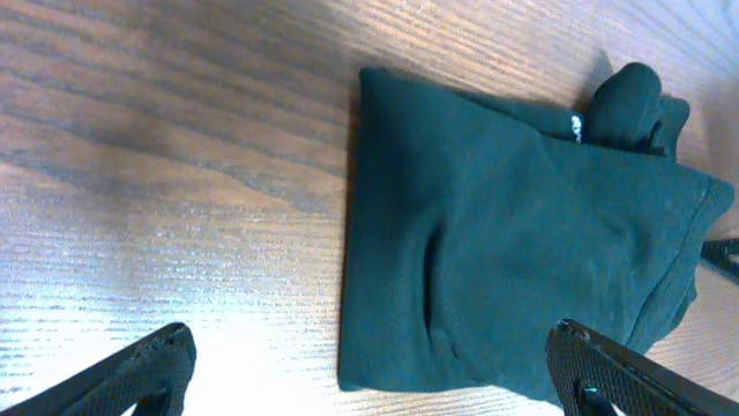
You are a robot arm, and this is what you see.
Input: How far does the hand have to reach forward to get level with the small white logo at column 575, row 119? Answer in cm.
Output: Approximately 19.0 cm.
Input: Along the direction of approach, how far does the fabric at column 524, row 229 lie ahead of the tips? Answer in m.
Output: Approximately 0.121 m.
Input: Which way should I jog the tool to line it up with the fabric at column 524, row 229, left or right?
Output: Right.
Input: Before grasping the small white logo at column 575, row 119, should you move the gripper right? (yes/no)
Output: Yes.
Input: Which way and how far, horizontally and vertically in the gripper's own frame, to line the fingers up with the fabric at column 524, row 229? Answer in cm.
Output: Right: 9.0 cm, down: 3.5 cm.
